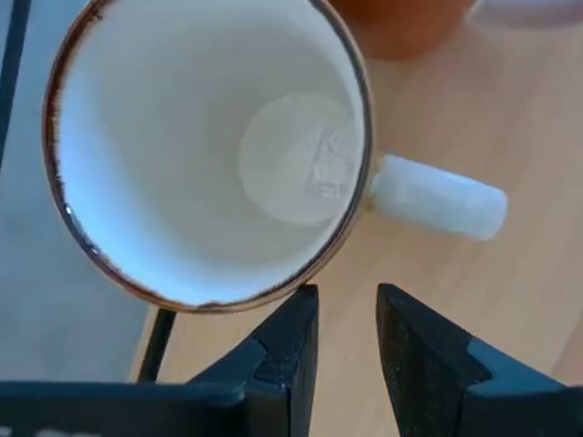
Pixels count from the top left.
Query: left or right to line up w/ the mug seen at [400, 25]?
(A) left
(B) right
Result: B
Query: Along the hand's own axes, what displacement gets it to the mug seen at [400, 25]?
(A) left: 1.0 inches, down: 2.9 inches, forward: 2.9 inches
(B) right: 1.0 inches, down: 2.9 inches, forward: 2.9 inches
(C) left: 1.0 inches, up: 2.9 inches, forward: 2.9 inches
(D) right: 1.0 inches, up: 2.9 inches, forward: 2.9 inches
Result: D
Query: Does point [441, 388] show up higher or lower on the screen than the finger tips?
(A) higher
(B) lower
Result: B
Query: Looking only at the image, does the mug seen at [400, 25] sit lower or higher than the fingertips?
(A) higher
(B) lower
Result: A
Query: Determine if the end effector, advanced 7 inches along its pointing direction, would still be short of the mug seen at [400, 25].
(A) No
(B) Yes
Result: A
